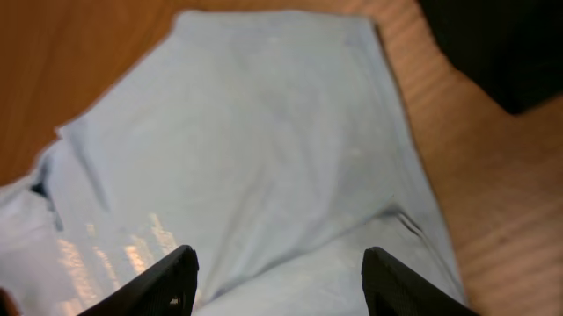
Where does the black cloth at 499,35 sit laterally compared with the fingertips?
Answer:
0.109m to the right
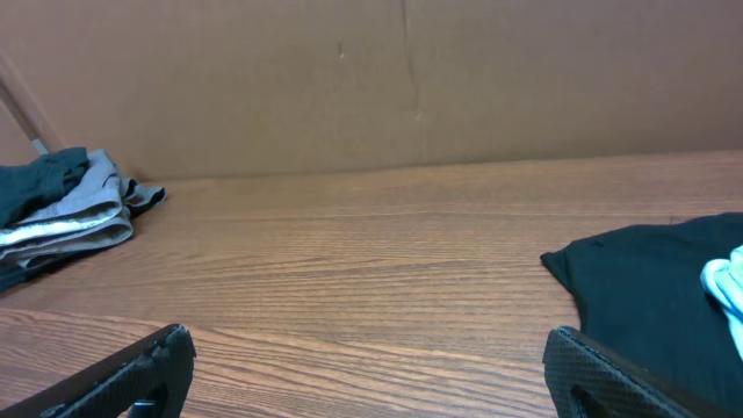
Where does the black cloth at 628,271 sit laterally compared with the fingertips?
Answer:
0.226m to the right
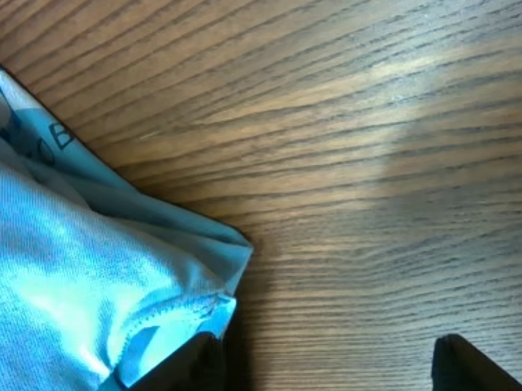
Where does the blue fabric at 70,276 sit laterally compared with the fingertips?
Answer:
0.101m to the left
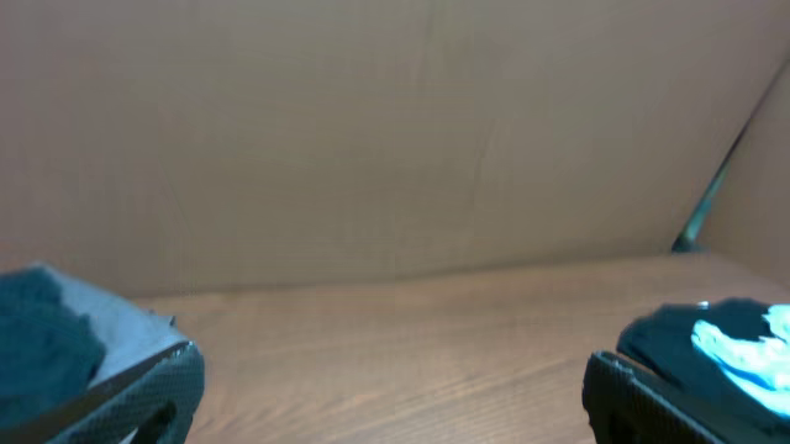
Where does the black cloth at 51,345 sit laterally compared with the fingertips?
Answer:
0.328m to the left
